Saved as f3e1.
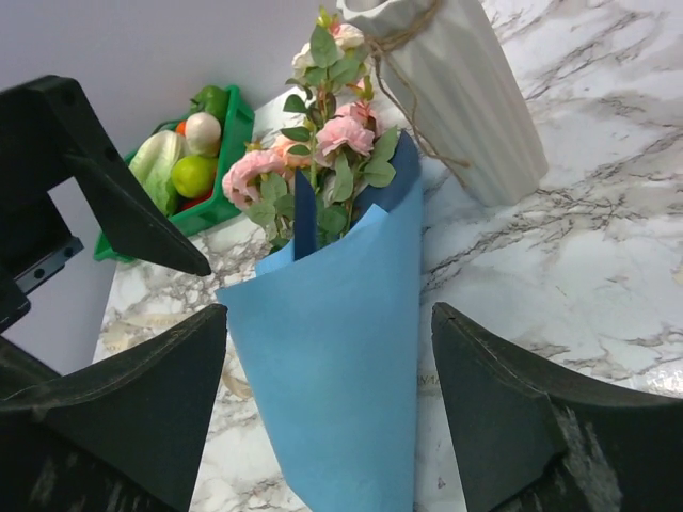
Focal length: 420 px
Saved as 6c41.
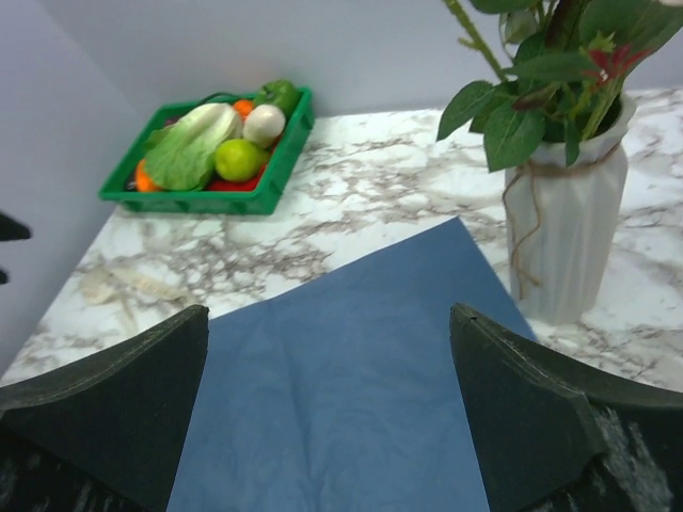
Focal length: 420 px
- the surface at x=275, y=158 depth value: 636 millimetres.
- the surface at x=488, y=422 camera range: 109 millimetres.
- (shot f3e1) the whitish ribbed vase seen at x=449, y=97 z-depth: 287 millimetres.
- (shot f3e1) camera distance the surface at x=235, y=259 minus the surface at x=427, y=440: 266 millimetres.
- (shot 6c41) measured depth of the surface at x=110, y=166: 855 millimetres.
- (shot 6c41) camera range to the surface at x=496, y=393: 102 millimetres.
